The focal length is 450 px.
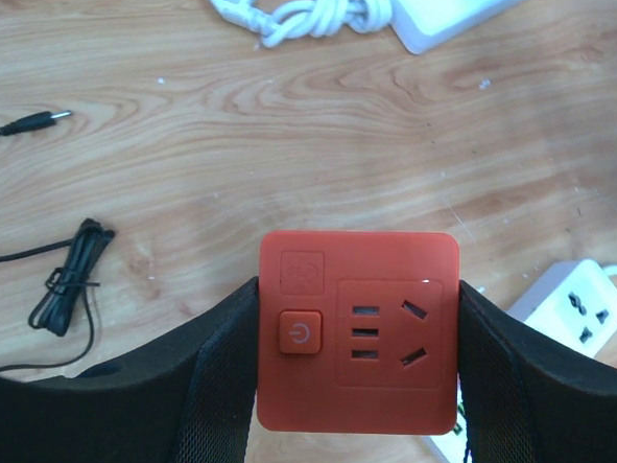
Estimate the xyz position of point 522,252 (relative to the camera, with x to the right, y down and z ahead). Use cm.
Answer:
(15.1, 1.5, 30.3)

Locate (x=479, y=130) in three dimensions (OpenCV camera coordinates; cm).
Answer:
(12.4, -7.3, 31.4)

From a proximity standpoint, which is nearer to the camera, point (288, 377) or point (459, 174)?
point (288, 377)

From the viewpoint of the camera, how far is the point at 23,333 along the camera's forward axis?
0.252 m

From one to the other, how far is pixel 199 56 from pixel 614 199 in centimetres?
31.7

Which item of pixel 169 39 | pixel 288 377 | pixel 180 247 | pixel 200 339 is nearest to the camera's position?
pixel 200 339

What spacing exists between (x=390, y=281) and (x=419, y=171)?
0.621ft

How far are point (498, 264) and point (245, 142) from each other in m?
0.187

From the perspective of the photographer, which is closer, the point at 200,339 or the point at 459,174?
the point at 200,339

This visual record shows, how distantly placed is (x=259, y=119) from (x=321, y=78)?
2.02 inches

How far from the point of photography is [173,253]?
0.270 meters

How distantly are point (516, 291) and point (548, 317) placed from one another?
0.035m

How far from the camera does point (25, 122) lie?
0.265 m

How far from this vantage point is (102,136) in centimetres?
27.5

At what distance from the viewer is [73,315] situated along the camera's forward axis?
0.844ft

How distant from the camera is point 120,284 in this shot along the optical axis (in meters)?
0.263

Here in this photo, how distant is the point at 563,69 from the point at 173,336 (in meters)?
0.363

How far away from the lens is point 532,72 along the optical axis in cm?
33.0

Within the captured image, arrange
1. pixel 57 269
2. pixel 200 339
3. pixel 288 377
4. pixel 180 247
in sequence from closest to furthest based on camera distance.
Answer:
pixel 200 339 < pixel 288 377 < pixel 57 269 < pixel 180 247

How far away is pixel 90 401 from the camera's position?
0.055 meters

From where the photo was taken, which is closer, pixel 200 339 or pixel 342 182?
pixel 200 339

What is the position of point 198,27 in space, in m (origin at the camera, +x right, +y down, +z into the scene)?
(-0.069, -0.129, 0.295)

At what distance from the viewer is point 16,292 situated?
0.255m
